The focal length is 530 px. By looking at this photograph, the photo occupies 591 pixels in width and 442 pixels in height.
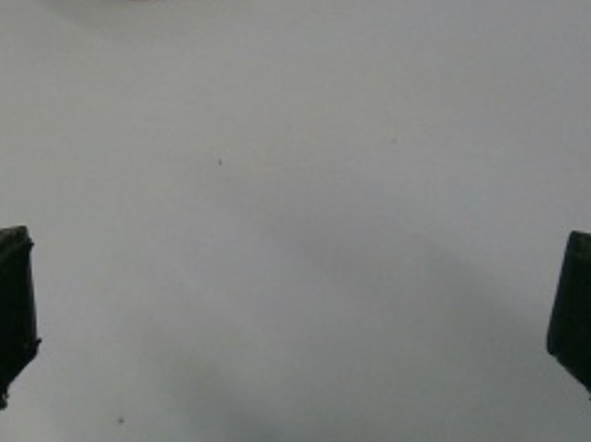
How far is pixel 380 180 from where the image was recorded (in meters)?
0.188

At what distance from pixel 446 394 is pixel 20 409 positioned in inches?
4.69

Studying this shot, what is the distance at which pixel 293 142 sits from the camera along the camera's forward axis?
20.3 cm

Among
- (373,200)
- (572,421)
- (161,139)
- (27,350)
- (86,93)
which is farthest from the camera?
(86,93)

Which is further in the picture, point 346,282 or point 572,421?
point 346,282

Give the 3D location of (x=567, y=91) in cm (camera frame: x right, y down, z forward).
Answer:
(10.1, -4.9, 20.7)

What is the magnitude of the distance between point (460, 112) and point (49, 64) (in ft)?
0.629

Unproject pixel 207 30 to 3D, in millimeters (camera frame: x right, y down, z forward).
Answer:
(-43, -93, 252)

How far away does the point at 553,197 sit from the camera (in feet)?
0.586

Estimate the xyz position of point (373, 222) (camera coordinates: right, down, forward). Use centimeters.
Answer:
(2.5, 0.0, 17.8)

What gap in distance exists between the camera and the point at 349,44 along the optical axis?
0.235 m

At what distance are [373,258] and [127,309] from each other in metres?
0.079

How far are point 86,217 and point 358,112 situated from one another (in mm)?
112

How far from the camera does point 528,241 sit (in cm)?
16.9

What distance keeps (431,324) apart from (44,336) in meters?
0.118

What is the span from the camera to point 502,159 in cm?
19.0

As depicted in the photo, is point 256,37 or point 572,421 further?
point 256,37

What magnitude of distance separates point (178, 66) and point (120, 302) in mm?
121

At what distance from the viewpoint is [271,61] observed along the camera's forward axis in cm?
23.3

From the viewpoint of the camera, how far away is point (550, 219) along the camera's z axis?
17.4 centimetres

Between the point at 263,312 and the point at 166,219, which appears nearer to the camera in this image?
the point at 263,312

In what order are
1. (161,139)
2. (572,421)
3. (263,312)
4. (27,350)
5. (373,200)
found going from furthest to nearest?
(161,139), (373,200), (263,312), (572,421), (27,350)

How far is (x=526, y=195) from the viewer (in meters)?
0.180
